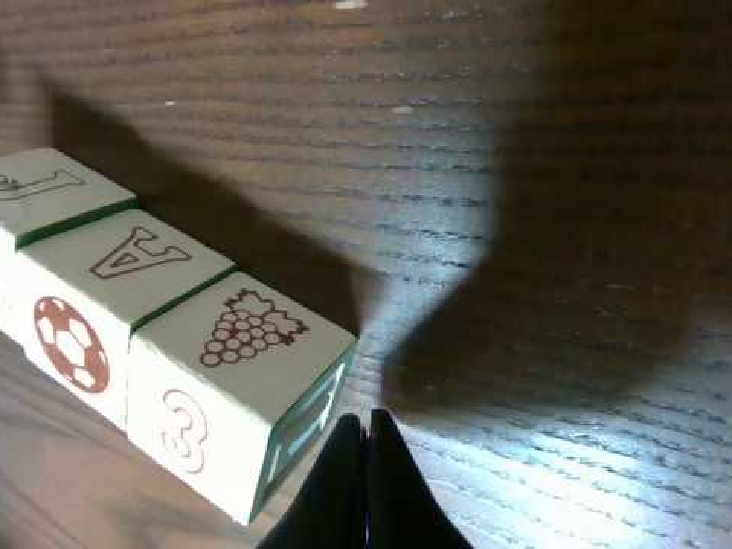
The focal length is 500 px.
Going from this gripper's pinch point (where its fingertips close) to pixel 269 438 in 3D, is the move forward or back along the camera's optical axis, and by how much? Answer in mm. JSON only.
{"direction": "back", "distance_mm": 18}

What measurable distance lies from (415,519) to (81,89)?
11.0 cm

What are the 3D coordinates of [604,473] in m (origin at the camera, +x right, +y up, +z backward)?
(0.041, -0.034, -0.086)

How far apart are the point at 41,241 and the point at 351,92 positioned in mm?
66

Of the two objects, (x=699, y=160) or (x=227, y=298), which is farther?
(x=227, y=298)

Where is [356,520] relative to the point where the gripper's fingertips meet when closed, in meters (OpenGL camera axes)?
(0.001, 0.001, 0.028)

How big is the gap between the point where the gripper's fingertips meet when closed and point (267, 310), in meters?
0.032

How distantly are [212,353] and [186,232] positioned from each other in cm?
3.7

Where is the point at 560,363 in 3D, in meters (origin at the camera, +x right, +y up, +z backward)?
(0.032, -0.015, -0.082)

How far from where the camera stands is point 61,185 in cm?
10.6

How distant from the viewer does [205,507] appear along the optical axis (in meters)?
0.154

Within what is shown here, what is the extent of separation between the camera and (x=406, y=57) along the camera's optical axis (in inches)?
2.93

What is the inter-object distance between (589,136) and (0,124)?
5.54 inches

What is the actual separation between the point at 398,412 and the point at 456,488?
0.020 metres

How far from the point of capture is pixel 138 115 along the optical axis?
10.3cm

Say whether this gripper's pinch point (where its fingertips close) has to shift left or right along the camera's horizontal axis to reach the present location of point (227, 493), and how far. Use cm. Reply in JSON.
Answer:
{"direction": "left", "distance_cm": 2.2}

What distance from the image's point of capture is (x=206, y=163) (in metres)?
0.100

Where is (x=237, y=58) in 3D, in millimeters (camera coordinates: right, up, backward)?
(-23, 39, -87)

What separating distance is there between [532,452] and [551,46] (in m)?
0.068

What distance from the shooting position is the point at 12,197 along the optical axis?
98mm

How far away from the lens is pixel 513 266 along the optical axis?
79 mm

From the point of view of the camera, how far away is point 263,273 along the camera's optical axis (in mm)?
104

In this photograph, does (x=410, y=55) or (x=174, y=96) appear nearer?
(x=410, y=55)

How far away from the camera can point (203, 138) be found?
0.098m
